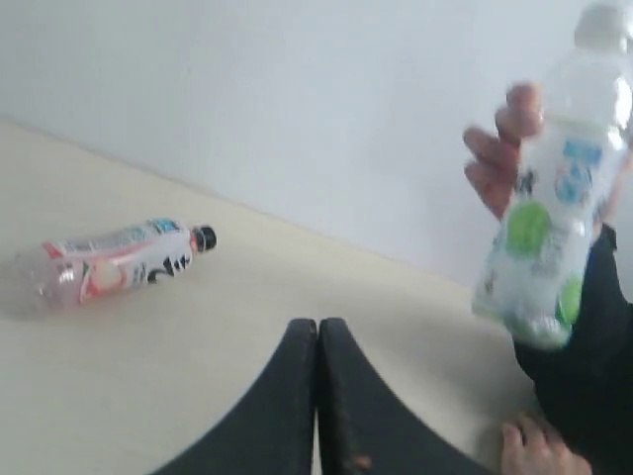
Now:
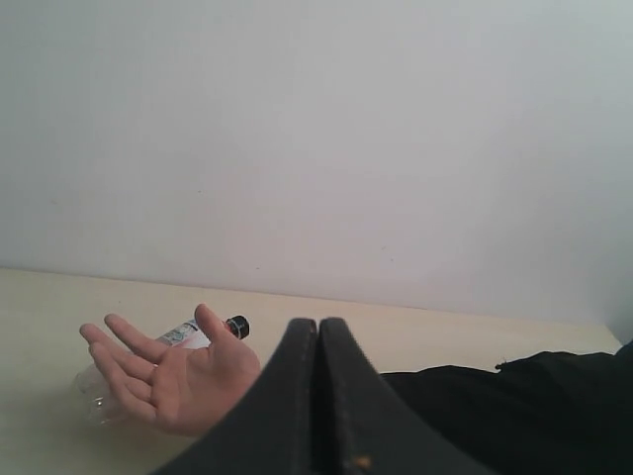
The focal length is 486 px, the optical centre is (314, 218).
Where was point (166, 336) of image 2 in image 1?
[126, 233]
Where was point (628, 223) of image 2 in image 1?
[620, 225]
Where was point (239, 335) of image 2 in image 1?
[204, 247]
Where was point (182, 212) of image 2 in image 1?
[165, 94]
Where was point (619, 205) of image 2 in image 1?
[619, 206]
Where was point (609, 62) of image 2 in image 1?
out of view
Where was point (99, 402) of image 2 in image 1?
[41, 289]
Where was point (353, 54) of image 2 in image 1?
out of view
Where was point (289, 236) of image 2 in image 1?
[277, 151]
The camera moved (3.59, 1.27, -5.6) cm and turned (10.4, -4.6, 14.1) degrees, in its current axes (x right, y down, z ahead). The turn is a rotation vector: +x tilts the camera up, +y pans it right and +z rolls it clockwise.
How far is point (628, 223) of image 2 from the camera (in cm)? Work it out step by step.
In image 1: (620, 225)
Lens distortion: small
With the camera's turn undone = (620, 225) rotated by (-10.4, 4.6, -14.1) degrees = (682, 231)
Parallax in x = 682 - 628 = 54 px
Pixels from centre = 682 - 314 = 368 px
Depth = (focal length · move right - pixels from centre · move ahead) / parallax = (486 · 3.59 - 368 · (-5.6)) / 54 = (1744.74 - (-2060.8)) / 54 = 3805.54 / 54 = 70.5 cm
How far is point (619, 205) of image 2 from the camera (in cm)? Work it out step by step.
In image 1: (619, 206)
Lens distortion: small
With the camera's turn undone = (619, 206) rotated by (-10.4, 4.6, -14.1) degrees = (673, 212)
Parallax in x = 673 - 619 = 54 px
Pixels from centre = 673 - 314 = 359 px
Depth = (focal length · move right - pixels from centre · move ahead) / parallax = (486 · 3.59 - 359 · (-5.6)) / 54 = (1744.74 - (-2010.4)) / 54 = 3755.14 / 54 = 69.5 cm
